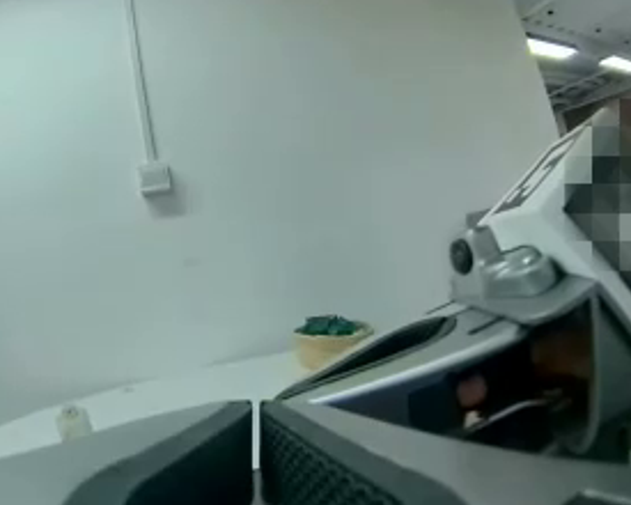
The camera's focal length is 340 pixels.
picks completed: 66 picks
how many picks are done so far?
66 picks are done so far.
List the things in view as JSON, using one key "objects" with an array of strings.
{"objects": ["gripper jaws", "white surface", "pale wall", "wall-mounted white box with conduit", "tan container with green contents", "small pale item", "grey and white equipment", "ceiling lights"]}
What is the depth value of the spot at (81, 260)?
It's about 85.6 cm away.
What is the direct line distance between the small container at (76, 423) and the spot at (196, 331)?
Around 45.6 cm.
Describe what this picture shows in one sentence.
A gripper's dark jaws point at a white surface against a pale wall, with a tan container holding something green, a small pale item at the left, and a grey and white piece of equipment at the right.
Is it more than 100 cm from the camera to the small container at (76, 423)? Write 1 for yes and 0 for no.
0
